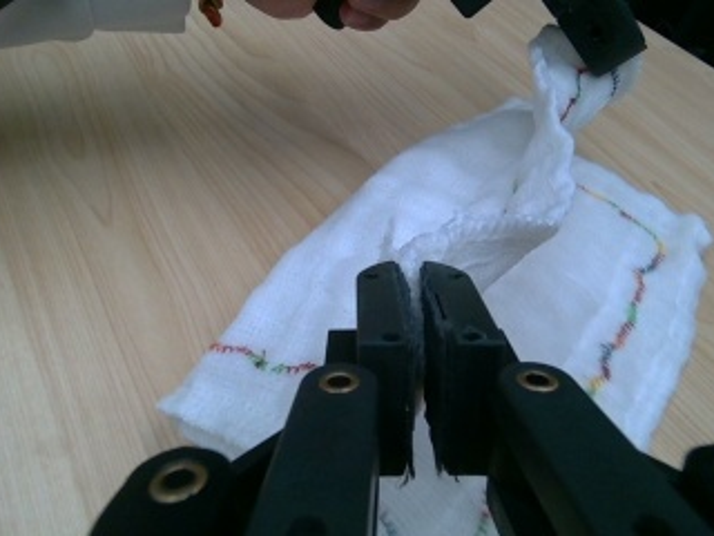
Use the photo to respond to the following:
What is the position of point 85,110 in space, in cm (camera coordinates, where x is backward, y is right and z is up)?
(-27.1, -15.0, 8.7)

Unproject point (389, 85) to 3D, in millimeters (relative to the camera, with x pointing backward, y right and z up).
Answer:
(-322, 22, 121)

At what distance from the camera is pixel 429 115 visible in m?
0.308

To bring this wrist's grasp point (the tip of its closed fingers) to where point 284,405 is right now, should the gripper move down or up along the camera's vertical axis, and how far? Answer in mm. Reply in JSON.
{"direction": "down", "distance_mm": 46}

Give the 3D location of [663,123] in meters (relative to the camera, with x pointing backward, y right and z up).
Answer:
(-0.340, 0.220, 0.103)

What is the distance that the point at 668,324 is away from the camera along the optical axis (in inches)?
8.92

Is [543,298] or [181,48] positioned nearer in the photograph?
[543,298]

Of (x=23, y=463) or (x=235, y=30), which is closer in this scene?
(x=23, y=463)

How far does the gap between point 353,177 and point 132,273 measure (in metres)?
0.121

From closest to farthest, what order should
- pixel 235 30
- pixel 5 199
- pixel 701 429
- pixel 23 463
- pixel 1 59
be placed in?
pixel 23 463 → pixel 701 429 → pixel 5 199 → pixel 1 59 → pixel 235 30

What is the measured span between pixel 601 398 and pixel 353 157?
6.84 inches

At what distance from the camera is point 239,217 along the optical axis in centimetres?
23.9

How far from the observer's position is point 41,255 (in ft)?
0.698

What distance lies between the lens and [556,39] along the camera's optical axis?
224 mm

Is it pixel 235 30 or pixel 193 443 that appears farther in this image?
pixel 235 30

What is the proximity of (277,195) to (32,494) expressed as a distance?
0.158 m

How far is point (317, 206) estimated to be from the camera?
0.817ft

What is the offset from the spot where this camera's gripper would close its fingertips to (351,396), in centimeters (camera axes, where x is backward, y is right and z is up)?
(4.5, -1.3, -1.1)

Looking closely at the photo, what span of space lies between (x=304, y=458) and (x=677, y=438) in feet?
0.671

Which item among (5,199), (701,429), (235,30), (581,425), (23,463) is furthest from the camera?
(235,30)

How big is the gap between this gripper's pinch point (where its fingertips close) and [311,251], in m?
0.119

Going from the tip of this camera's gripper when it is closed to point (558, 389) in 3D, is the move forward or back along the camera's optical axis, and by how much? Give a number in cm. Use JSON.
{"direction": "back", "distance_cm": 4.5}

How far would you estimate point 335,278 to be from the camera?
0.714 ft

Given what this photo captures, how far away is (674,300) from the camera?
0.235 m

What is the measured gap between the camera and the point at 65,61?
295 millimetres

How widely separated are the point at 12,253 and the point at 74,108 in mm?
102

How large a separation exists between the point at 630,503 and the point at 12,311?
22.1 centimetres
